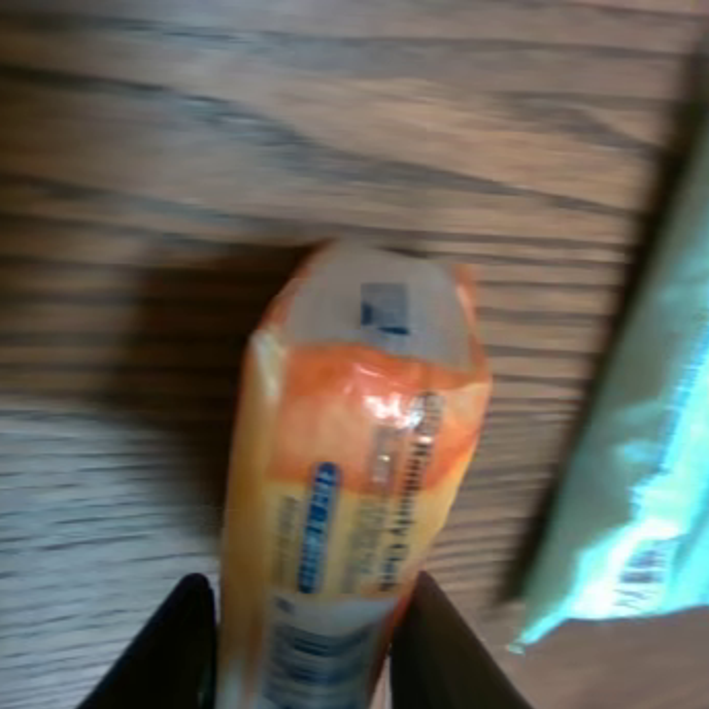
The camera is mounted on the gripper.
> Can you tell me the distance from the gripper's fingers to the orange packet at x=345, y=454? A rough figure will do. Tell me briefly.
About 4 cm.
